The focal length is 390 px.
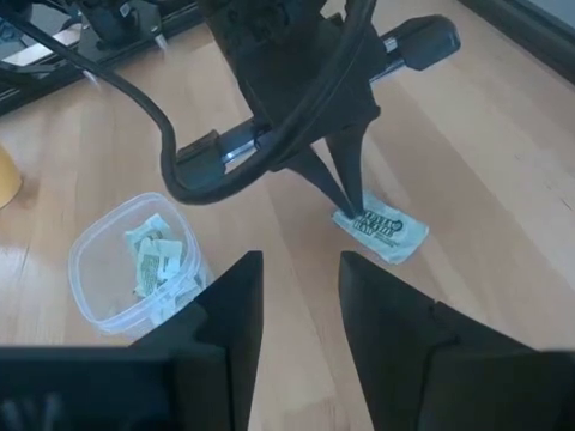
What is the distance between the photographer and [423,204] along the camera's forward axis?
0.278 m

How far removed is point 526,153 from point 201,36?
1.345 ft

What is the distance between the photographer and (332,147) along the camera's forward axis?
0.254 m

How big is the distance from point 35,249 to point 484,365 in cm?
40.8

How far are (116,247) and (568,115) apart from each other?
34.6cm

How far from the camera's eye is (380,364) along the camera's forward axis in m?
0.079

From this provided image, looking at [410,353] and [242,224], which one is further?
[242,224]

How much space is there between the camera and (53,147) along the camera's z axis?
453mm

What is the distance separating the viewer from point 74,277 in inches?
10.07

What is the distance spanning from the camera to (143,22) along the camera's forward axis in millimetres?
520

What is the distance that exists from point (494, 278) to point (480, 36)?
243 mm

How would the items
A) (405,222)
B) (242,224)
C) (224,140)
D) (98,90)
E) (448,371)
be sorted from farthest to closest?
1. (98,90)
2. (242,224)
3. (405,222)
4. (224,140)
5. (448,371)

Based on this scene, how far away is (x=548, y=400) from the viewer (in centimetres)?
3.9

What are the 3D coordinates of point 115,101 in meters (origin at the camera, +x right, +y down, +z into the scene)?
(-0.216, -0.143, 0.473)

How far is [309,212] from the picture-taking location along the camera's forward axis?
299 mm

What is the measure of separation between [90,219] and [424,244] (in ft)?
0.971

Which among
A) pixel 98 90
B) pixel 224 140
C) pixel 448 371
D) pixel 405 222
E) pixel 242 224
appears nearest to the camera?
pixel 448 371

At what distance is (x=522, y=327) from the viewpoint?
8.58 inches

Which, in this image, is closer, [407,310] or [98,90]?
[407,310]

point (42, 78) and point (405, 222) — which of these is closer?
point (405, 222)

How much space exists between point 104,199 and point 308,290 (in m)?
0.233

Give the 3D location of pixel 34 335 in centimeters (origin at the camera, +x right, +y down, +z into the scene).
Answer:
(-20.4, 9.7, 29.9)

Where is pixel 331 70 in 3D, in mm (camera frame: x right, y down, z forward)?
(19, -66, 177)
